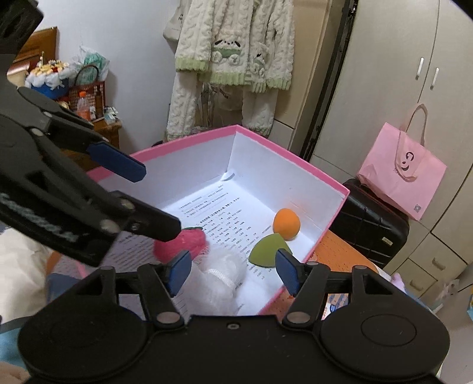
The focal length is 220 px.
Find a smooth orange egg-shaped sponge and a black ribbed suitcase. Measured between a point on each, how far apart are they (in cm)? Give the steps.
Smooth orange egg-shaped sponge: at (286, 224), depth: about 31.5 cm
Black ribbed suitcase: at (372, 226), depth: about 70.1 cm
Offset across the image: about 44.1 cm
Depth offset = 70.1 - 31.5 = 38.6 cm
Total distance = sqrt(offset across the image^2 + depth offset^2) = sqrt(44.1^2 + 38.6^2) = 58.6 cm
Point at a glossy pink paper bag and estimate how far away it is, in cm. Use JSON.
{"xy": [404, 175], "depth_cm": 63.3}
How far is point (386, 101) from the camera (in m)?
0.653
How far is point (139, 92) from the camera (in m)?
1.183
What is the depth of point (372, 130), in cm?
74.8
